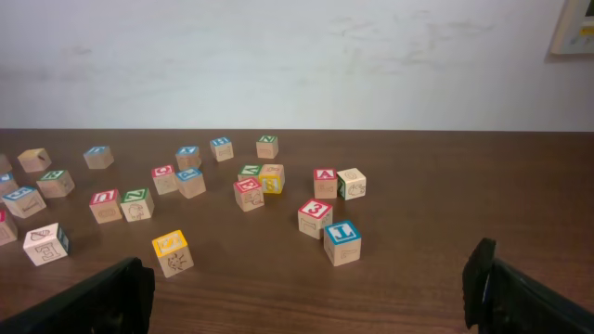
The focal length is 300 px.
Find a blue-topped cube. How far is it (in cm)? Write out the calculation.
Position in the image: (342, 240)
Edge pixels: (336, 223), (348, 262)
Size in the image = √((348 − 336)² + (262 − 223)²) = 41 px
Physical size ≈ 4.2 cm
Depth = focal length × physical size / size in the image = 300 × 4.2 / 41 = 30.7 cm
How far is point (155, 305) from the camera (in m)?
0.28
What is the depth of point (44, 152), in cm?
53.8
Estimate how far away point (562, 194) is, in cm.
39.7
